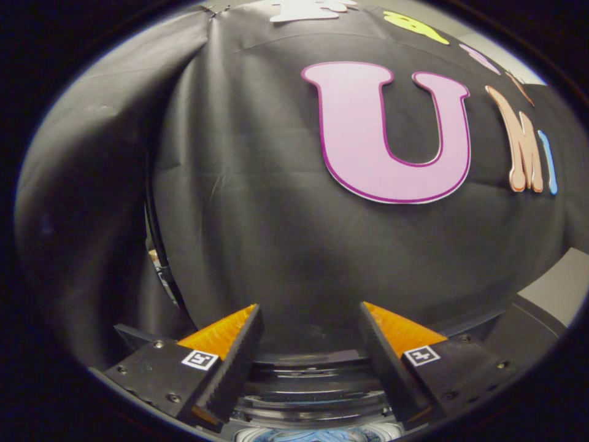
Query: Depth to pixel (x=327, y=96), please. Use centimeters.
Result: 26.4 cm
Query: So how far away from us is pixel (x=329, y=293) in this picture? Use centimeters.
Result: 32.0 cm
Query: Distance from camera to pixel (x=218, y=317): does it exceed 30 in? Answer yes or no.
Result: no
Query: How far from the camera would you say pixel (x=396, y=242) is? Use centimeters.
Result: 29.7 cm
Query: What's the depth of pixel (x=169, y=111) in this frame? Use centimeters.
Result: 24.5 cm
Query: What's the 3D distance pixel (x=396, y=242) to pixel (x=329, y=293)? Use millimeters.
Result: 150 mm
